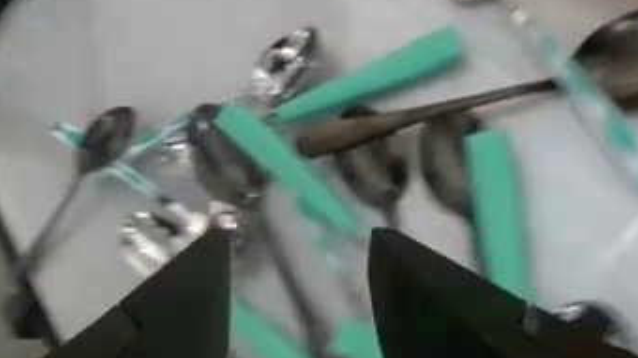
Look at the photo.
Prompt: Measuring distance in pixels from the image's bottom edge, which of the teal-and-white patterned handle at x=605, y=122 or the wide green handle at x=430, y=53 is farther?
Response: The wide green handle

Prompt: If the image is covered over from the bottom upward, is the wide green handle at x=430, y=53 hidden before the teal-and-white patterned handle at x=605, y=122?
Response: No

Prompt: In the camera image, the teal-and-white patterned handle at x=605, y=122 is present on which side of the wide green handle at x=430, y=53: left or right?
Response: Right

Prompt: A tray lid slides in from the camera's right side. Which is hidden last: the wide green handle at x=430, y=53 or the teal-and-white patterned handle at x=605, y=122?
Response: The wide green handle

